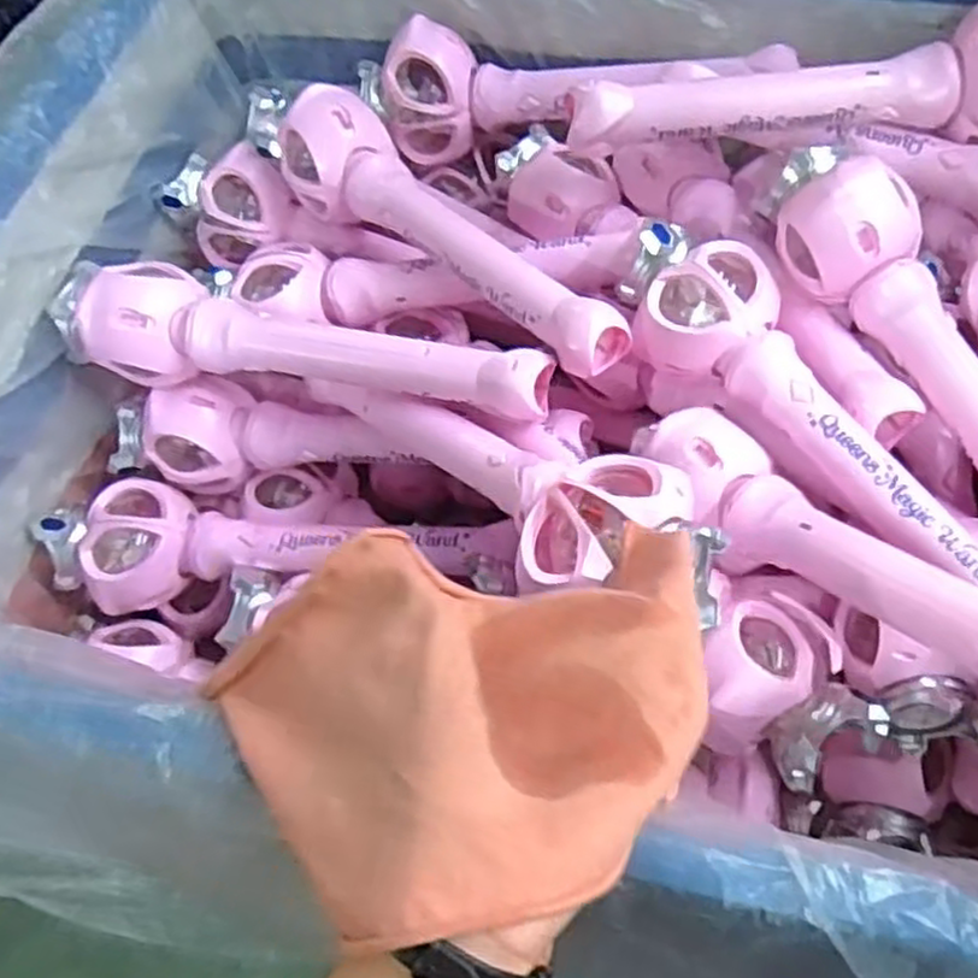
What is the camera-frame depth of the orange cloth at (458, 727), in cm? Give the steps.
Opposite edges: (211, 697), (709, 697)
Physical size parallel to the image plane ≈ 20.1 cm
Apparent size = 709 - 211 = 498 px
Focal length ≈ 860 px
Depth = focal length · physical size / apparent size = 860 · 20.1 / 498 = 34.7 cm
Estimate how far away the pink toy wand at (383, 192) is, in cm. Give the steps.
Opposite edges: (285, 114), (601, 374)
Physical size parallel to the image plane ≈ 29.6 cm
Apparent size = √((601 - 285)² + (374 - 114)²) = 409 px
Depth = focal length · physical size / apparent size = 860 · 29.6 / 409 = 62.2 cm
